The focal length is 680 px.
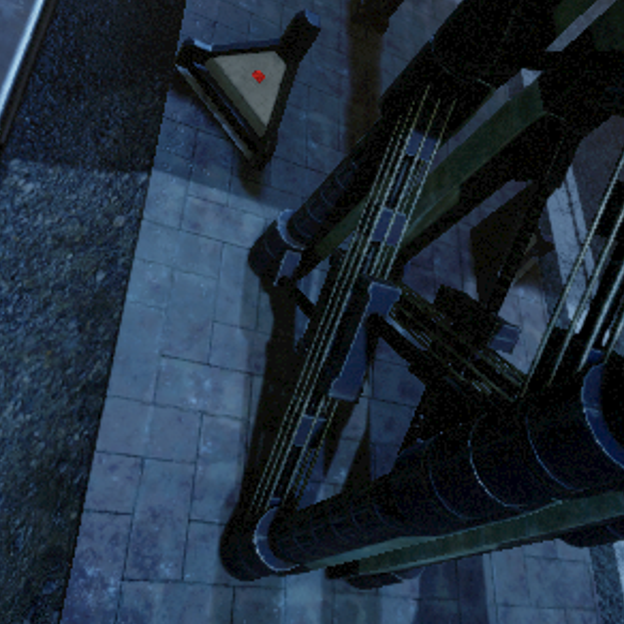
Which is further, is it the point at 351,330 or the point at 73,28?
the point at 73,28

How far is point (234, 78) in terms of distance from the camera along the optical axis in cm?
698

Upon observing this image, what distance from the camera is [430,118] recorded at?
438 cm

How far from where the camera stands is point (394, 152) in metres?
4.51

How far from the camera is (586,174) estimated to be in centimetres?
1014

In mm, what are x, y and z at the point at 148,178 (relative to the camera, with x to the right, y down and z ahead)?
(-1568, -1321, 6571)

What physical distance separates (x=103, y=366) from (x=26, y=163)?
2.65 metres

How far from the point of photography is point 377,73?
8.72 metres

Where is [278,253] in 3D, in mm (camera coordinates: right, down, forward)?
(-291, -564, 6180)

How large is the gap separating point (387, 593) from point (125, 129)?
5116 mm

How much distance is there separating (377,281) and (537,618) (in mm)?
4012

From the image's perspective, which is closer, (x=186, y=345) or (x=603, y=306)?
(x=603, y=306)

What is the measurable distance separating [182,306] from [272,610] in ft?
8.25

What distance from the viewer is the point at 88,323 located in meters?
6.08

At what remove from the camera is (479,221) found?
8.48 metres

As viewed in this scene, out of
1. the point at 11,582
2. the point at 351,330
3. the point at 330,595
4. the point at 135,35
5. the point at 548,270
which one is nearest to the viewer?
the point at 351,330

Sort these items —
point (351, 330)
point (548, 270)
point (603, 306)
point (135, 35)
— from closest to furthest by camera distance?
point (603, 306)
point (351, 330)
point (135, 35)
point (548, 270)

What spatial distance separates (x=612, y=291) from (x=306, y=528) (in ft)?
8.66

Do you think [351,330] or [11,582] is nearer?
[351,330]

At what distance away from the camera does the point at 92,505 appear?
518 cm

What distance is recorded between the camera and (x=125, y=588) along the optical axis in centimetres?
508

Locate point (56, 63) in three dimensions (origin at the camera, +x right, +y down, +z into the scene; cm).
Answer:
(-291, -288, 768)

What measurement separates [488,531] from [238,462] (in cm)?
233
